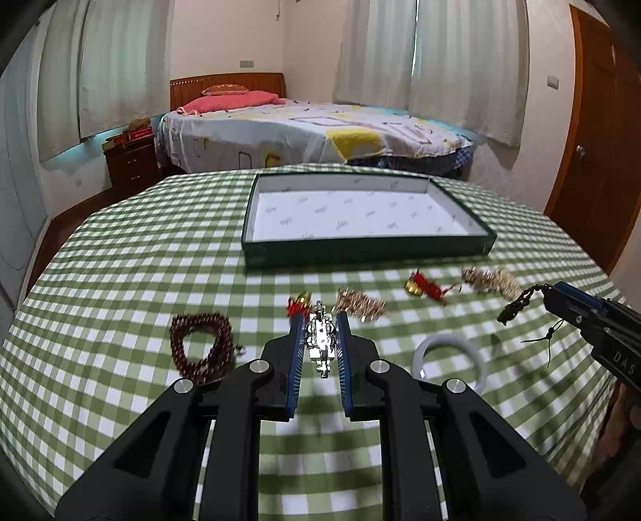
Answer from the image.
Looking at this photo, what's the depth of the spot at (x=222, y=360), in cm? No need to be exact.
I'd say 16 cm.
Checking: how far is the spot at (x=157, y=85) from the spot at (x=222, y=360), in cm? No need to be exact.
I get 245 cm.
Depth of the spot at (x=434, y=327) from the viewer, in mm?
203 mm or so.
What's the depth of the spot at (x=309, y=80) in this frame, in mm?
Roughly 2150 mm from the viewpoint.
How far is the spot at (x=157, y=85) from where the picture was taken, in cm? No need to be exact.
It's about 141 cm away.
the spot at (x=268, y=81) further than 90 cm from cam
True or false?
True.
